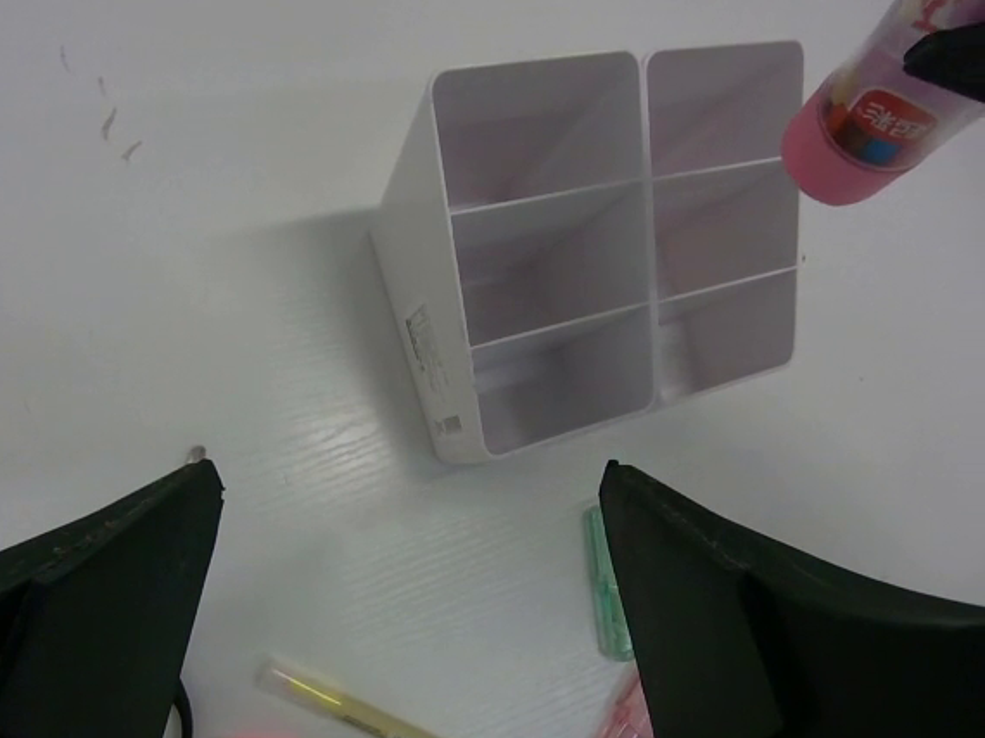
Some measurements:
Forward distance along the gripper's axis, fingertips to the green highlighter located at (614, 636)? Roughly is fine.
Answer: Roughly 2 inches ahead of the tips.
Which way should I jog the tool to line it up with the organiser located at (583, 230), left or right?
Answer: Confirmed: right.
